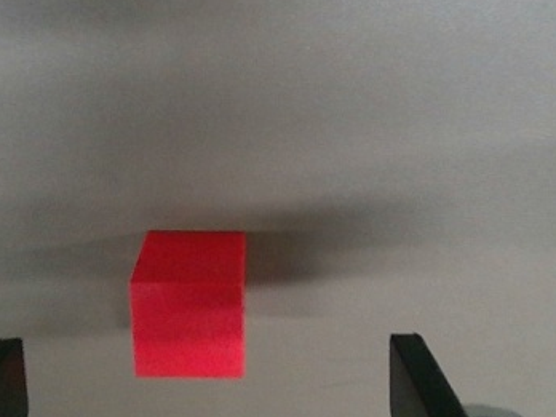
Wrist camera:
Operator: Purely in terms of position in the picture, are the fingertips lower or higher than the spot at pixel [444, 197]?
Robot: lower
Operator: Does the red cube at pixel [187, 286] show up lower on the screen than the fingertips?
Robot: no
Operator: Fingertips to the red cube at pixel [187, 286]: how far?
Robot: approx 0.029 m
